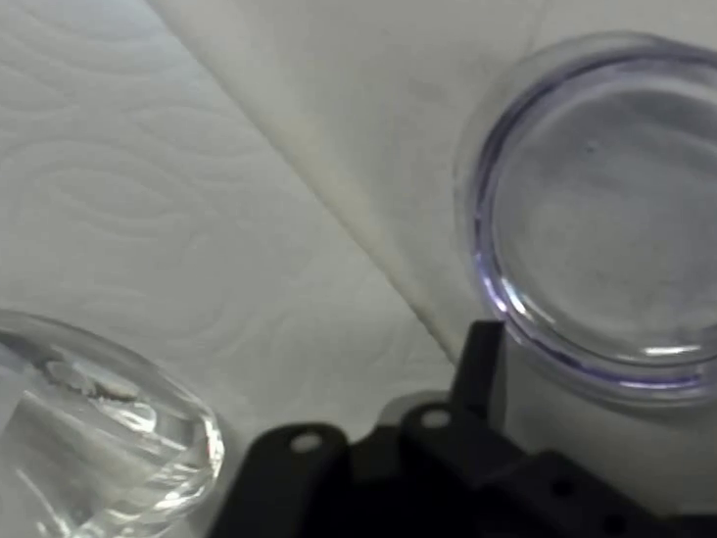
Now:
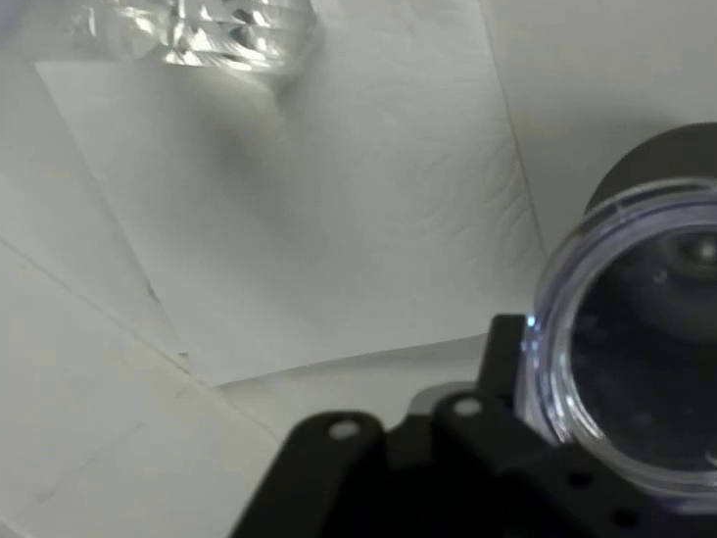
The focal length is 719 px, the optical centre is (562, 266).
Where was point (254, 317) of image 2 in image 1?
out of view
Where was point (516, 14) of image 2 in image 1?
hidden
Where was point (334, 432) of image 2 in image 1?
on the gripper
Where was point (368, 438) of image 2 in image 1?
on the gripper
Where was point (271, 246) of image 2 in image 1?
out of view
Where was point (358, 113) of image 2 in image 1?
hidden
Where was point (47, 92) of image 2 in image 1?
out of view
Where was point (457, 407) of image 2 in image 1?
on the gripper
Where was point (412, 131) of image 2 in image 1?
hidden
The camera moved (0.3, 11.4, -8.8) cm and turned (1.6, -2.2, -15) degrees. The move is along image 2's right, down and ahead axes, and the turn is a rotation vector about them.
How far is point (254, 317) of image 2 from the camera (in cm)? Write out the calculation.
Match in image 1: out of view, so can't triangulate
Depth by eye: about 32.1 cm
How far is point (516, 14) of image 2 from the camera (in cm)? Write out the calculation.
Match in image 1: hidden, so can't triangulate
Depth by eye: about 26.1 cm
